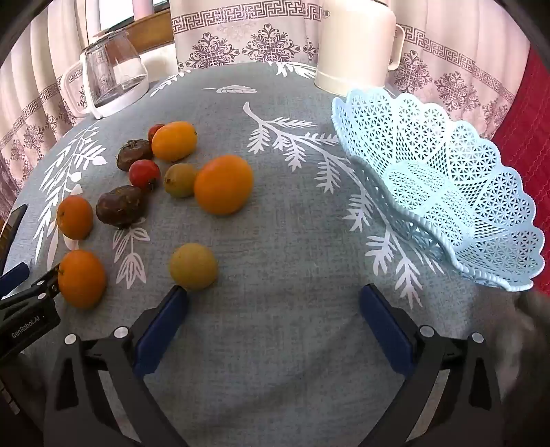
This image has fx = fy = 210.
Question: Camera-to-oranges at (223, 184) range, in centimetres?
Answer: 12.3 cm

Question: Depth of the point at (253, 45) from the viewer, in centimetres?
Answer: 39.3 cm

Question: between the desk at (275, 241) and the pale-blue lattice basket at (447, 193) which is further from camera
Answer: The pale-blue lattice basket

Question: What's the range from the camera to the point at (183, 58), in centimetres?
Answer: 37.4 cm

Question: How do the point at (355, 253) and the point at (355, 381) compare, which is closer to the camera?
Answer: The point at (355, 381)

